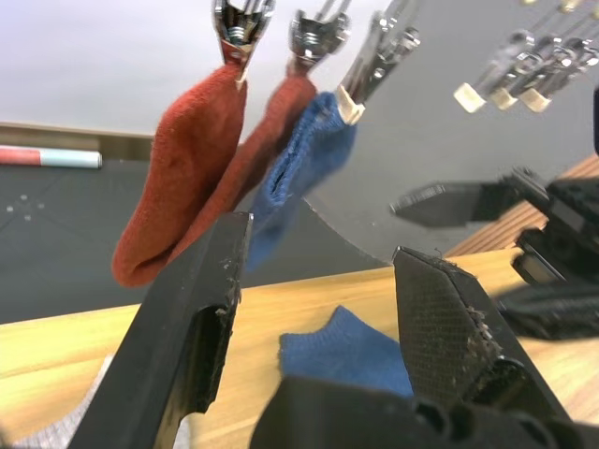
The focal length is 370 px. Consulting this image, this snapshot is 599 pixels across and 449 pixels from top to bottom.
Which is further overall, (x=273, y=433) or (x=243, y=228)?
(x=243, y=228)

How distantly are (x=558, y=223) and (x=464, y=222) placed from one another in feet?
0.139

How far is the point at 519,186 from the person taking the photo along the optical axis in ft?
0.607

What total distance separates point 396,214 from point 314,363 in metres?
0.178

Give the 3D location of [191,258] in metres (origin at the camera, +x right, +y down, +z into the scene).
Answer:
(-0.021, 0.007, 0.072)

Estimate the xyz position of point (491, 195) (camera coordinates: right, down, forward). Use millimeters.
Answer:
(100, -14, 192)

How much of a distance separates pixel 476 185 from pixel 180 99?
149 millimetres

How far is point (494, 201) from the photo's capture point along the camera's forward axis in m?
0.193

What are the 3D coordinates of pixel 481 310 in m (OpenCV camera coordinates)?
(0.035, 0.017, 0.070)

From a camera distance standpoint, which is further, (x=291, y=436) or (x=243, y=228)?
(x=243, y=228)

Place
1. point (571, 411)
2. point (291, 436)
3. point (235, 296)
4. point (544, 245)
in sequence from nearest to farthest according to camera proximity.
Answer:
point (291, 436), point (235, 296), point (544, 245), point (571, 411)

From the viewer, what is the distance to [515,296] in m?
0.133

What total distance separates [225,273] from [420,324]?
4.7 centimetres

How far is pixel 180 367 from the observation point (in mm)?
54

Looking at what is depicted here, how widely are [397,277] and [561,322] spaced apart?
0.243 feet

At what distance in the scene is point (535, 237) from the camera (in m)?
0.174

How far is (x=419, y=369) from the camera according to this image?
8.0 centimetres

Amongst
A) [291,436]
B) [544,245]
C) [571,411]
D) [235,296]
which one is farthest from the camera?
[571,411]

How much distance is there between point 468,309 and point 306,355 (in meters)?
0.264

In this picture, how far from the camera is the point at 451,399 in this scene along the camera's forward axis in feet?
0.223

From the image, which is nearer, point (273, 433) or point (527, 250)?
point (273, 433)

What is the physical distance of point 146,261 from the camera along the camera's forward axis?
0.639 feet

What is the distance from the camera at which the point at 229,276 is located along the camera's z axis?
6.8cm
